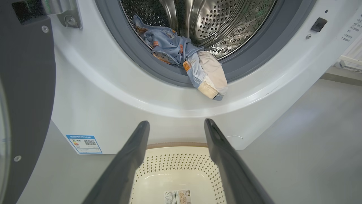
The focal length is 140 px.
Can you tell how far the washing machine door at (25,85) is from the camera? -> Maybe 13.5 cm.
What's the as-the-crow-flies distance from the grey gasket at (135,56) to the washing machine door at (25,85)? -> Just about 13.8 cm.
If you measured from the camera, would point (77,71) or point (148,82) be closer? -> Point (77,71) is closer.
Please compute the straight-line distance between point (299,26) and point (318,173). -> Looks like 64.1 cm.
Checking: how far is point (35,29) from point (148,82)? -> They're about 16.8 cm apart.
